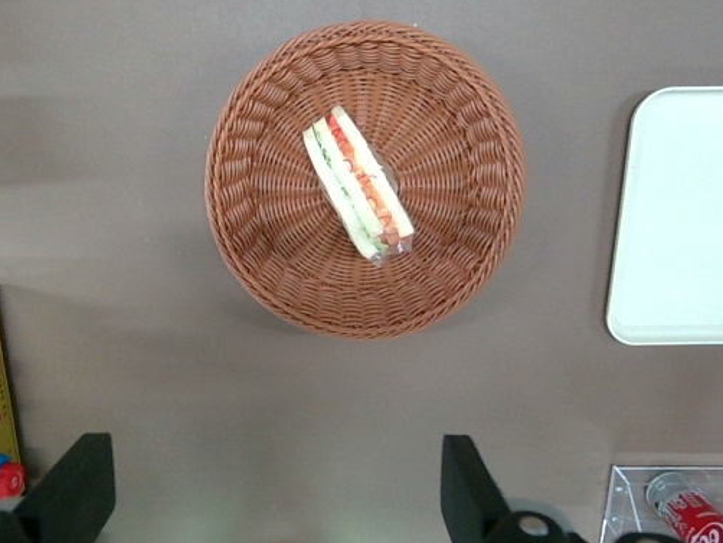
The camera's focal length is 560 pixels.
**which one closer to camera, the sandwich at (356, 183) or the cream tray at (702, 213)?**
sandwich

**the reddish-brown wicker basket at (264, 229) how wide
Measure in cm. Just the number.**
28.9

